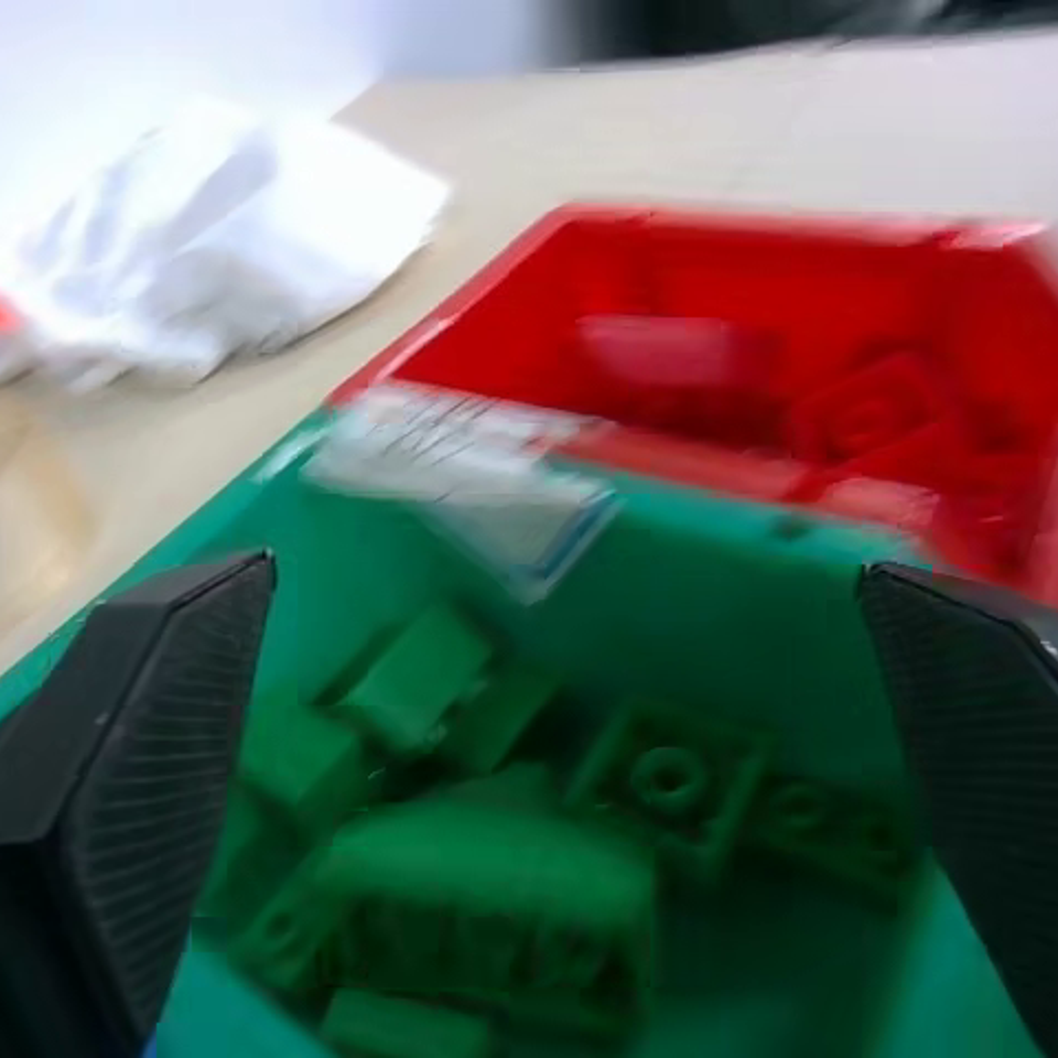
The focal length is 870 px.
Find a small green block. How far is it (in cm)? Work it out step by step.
Location: (433, 662)
Edge pixels: (376, 737), (470, 627)
Span in pixels = √((470 − 376)² + (737 − 627)²) = 145 px
True span ≈ 3.6 cm
Distance from the camera = focal length × true span ÷ span in pixels = 870 × 3.6 ÷ 145 = 21.6 cm
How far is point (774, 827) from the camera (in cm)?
18.0
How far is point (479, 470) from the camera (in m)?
0.200
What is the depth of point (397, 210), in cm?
45.5
